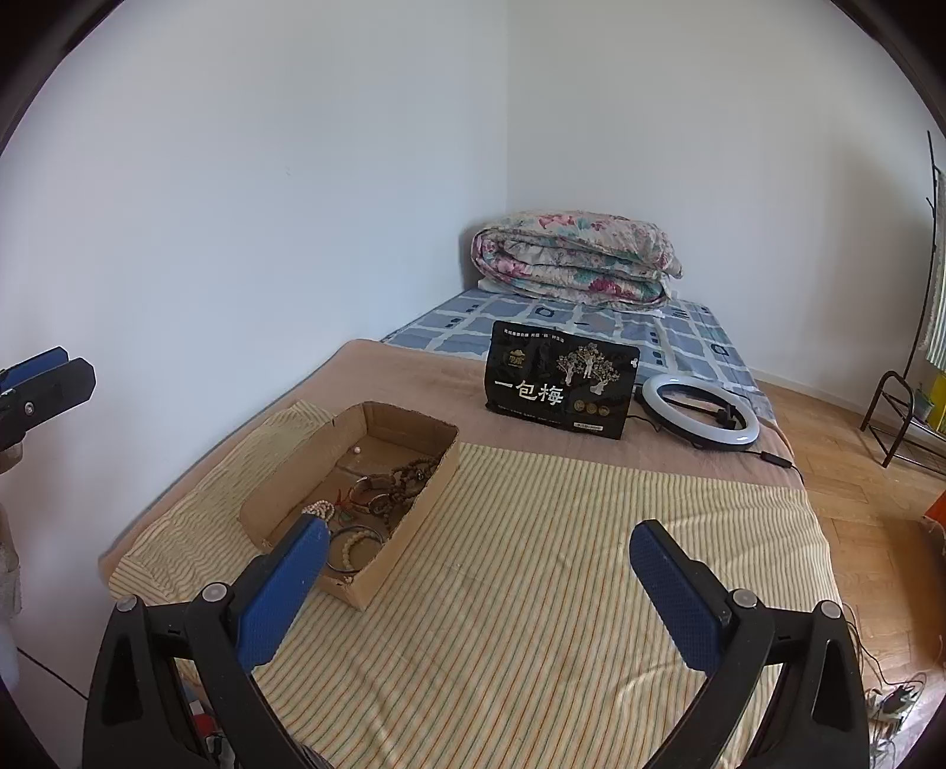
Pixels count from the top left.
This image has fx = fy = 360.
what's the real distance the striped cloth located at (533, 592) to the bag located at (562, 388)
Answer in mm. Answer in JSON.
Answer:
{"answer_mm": 320}
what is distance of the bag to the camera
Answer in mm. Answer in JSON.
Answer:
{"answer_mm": 554}
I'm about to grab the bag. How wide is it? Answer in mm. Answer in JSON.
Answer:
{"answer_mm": 148}
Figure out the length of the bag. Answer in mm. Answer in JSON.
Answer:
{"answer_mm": 237}
